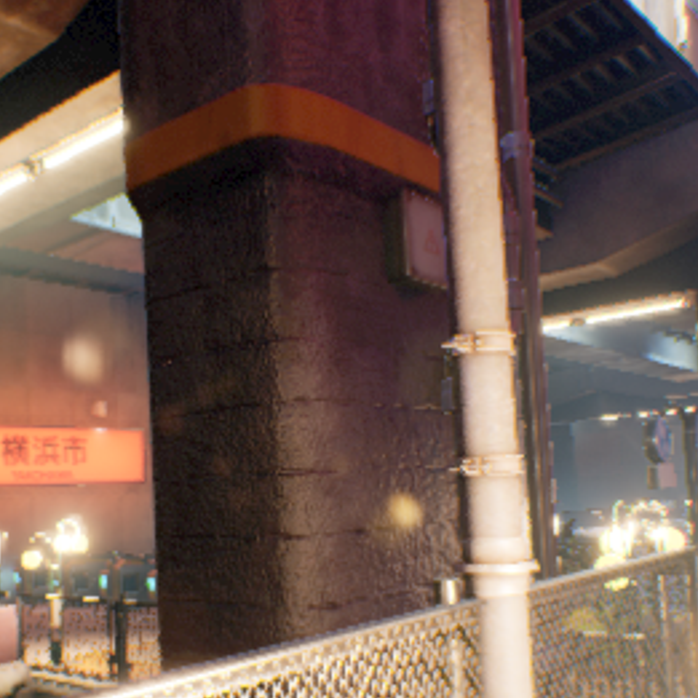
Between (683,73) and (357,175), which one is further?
(683,73)

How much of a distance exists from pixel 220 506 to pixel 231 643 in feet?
2.77

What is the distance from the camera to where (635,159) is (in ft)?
58.6

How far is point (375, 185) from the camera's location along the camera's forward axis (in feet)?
19.3

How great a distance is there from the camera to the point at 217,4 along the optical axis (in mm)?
5480

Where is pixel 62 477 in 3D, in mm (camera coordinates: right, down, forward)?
(-7985, 3595, 22811)

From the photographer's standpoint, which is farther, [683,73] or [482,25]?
[683,73]

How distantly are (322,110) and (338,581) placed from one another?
9.44ft

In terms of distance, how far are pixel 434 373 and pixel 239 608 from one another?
7.23 feet

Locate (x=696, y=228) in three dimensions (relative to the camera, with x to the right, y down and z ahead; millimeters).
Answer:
(6704, -2233, 17930)

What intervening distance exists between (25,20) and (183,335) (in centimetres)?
403

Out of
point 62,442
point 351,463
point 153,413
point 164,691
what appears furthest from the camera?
point 62,442

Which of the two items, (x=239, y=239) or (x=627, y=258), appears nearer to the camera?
(x=239, y=239)

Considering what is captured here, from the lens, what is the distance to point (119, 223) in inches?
645

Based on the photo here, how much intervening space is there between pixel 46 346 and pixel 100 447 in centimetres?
325

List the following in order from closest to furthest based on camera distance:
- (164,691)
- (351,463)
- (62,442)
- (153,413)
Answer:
1. (164,691)
2. (351,463)
3. (153,413)
4. (62,442)

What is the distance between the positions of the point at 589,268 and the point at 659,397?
32923 mm

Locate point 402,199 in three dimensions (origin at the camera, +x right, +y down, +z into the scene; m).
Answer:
(0.32, -0.96, 5.86)

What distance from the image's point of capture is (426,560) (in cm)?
577

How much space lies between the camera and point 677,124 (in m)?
17.5

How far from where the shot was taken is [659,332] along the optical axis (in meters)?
41.1

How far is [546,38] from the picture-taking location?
571 inches

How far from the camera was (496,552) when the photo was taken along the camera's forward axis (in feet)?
9.59
